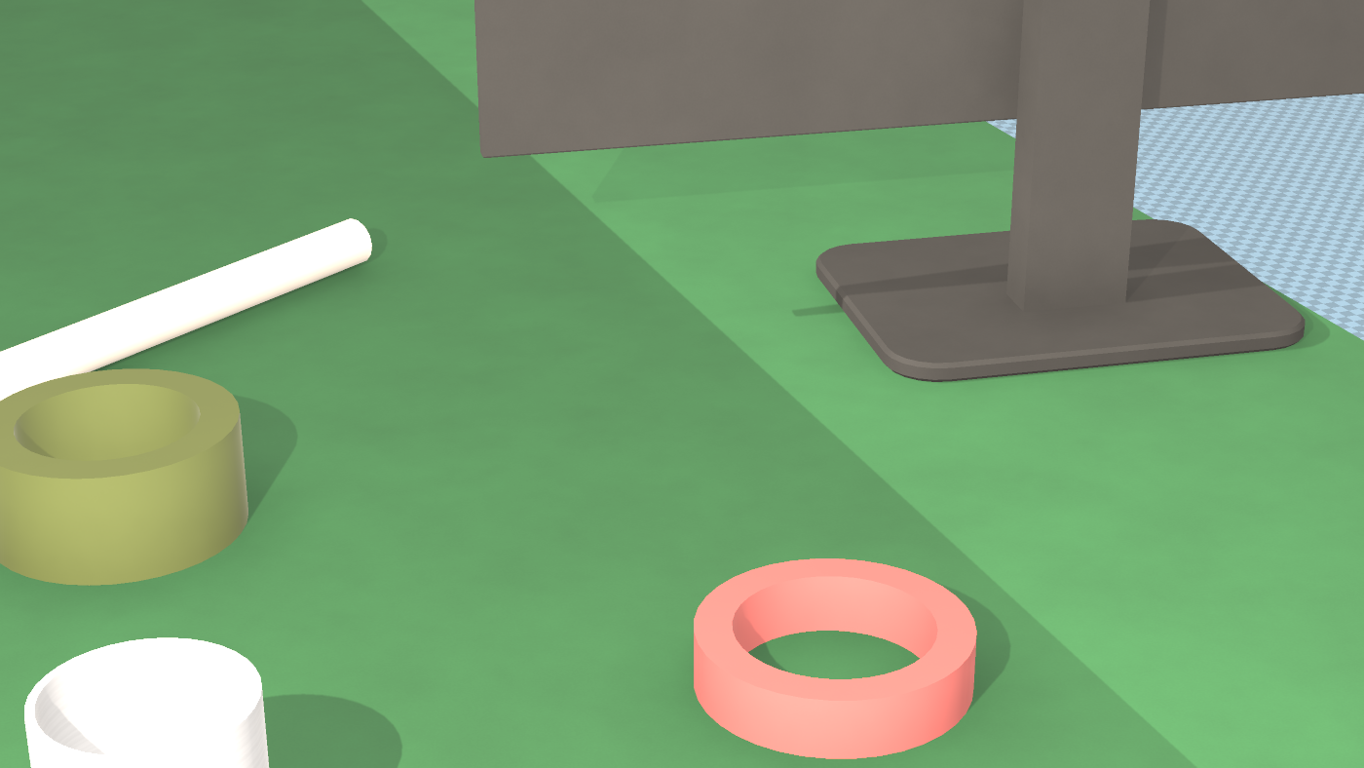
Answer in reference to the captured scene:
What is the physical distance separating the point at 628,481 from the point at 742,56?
0.745 feet

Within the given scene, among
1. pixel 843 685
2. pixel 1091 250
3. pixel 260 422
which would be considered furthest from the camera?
pixel 1091 250

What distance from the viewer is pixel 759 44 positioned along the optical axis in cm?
111.9

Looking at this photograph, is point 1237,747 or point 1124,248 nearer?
point 1237,747

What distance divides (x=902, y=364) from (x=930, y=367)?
1.4 centimetres

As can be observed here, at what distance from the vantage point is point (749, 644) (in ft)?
2.929

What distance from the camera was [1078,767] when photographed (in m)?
0.820

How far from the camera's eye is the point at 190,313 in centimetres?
116.7

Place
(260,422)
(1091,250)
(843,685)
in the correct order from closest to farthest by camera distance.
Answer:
(843,685)
(260,422)
(1091,250)

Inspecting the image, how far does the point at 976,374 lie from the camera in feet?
3.690

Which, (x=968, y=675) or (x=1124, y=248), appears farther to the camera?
(x=1124, y=248)

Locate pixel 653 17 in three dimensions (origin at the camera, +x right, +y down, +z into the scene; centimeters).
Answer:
(-1.4, -17.3, 110.2)

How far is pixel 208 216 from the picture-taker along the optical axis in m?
1.340

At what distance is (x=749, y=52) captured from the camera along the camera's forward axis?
1.119m

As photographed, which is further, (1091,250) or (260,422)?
(1091,250)

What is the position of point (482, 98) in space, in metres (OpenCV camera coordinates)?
(-0.094, -0.134, 1.099)

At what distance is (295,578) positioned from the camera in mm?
947

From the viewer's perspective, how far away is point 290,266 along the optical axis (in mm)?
1216

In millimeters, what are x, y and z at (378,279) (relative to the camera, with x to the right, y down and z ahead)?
(-163, -56, 1250)

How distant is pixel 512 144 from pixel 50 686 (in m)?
0.461

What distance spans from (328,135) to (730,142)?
254 mm

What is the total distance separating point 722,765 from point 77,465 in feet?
0.977

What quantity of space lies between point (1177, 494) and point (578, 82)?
0.339m
